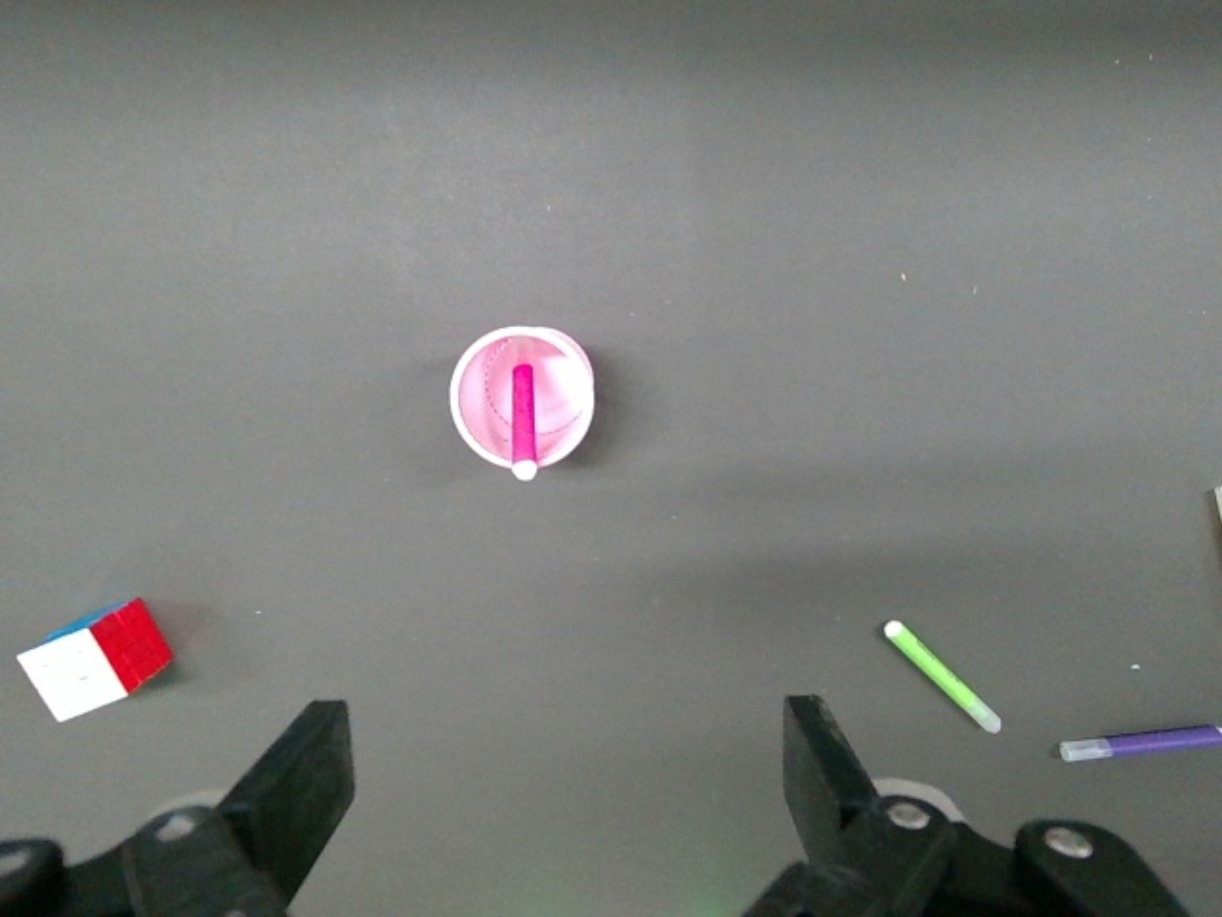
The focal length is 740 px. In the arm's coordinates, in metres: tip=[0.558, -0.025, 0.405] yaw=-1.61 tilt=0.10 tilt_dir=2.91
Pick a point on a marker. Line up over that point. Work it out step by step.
Marker: at (522, 419)
Going straight down, the gripper lands at: (613, 448)
Offset right in the picture ≈ -0.053 m
Offset up in the picture ≈ 0.036 m
Picture right, in the arm's axes = (cos(yaw), sin(yaw)) = (cos(-1.61), sin(-1.61)) = (-0.039, -0.999)
Picture up, in the arm's axes = (-sin(yaw), cos(yaw)) = (0.999, -0.039)
Move = offset right * picture right + offset up * picture up = -0.053 * (-0.039, -0.999) + 0.036 * (0.999, -0.039) = (0.038, 0.052) m
New position = tip + move = (0.558, -0.025) + (0.038, 0.052) = (0.596, 0.027) m
Distance to move = sqrt(0.038^2 + 0.052^2) = 0.064 m
Lined up already (within 0.02 m)? 0.064 >= 0.02, so no
